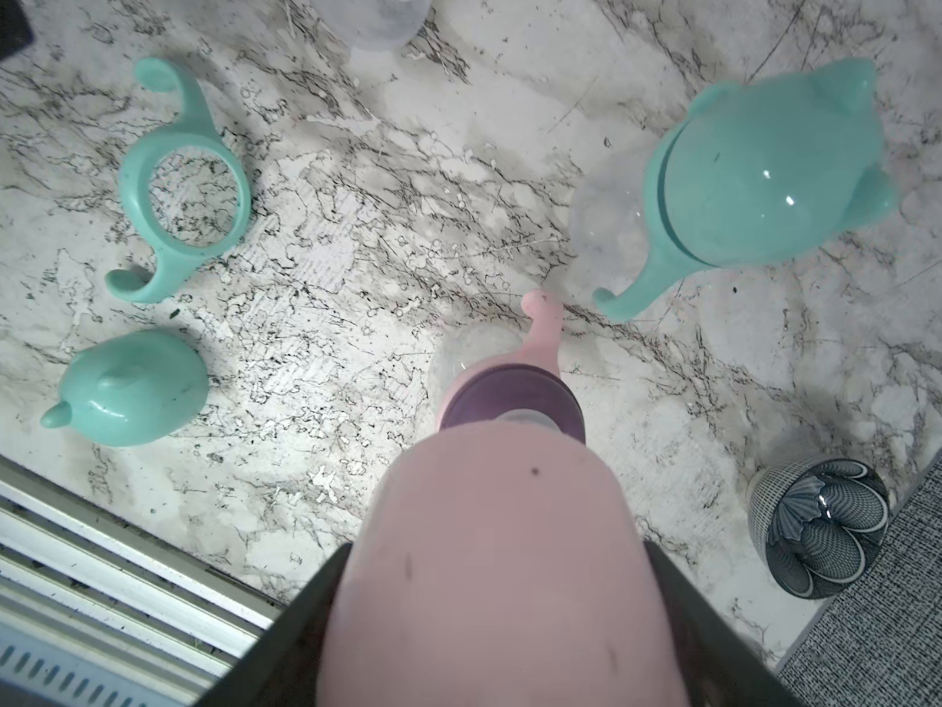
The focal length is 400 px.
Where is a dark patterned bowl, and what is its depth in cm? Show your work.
Location: (816, 527)
Endpoints: (752, 540), (891, 515)
Size in pixels = sqrt((891 - 752)**2 + (540 - 515)**2) = 141 px
Actual size ~ 11.9 cm
Distance from the camera = focal length * actual size / size in pixels = 400 * 11.9 / 141 = 33.8 cm
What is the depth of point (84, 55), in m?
0.242
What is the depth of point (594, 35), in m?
0.293
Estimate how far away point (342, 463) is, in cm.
30.3
